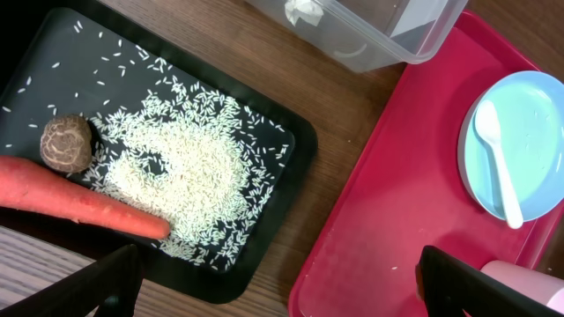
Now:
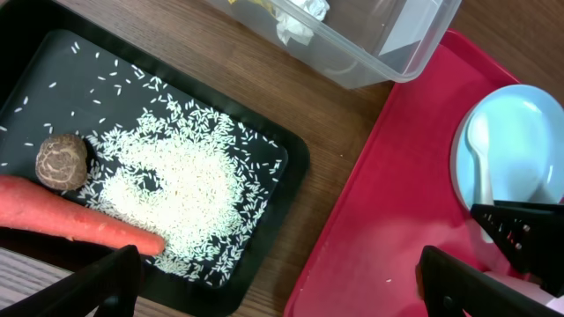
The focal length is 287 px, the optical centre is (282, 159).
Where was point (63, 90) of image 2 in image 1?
[66, 70]
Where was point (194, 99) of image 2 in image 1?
[199, 81]
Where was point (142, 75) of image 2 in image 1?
[146, 56]
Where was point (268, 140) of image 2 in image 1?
[275, 124]
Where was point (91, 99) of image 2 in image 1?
[95, 81]
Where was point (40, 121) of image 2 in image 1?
[44, 103]
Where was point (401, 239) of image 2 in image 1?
[408, 227]
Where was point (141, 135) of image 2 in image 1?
[146, 117]
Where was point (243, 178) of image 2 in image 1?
[249, 162]
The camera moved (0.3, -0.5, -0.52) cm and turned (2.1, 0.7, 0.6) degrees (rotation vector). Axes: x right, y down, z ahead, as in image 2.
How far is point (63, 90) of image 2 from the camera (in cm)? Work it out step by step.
Match in image 1: (66, 70)
Lens distortion: small
Corrected for the turn = (66, 70) rotated by (-2.1, -0.7, -0.6) degrees = (62, 83)
Shift in y = 83 − 90 = -7 px, too small to triangulate
Estimated depth ≈ 25.4 cm
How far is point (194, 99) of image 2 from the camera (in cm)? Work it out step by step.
Match in image 1: (199, 81)
Lens distortion: small
Corrected for the turn = (199, 81) rotated by (-2.1, -0.7, -0.6) degrees = (195, 93)
Shift in y = 93 − 99 = -6 px, too small to triangulate
Estimated depth ≈ 28.0 cm
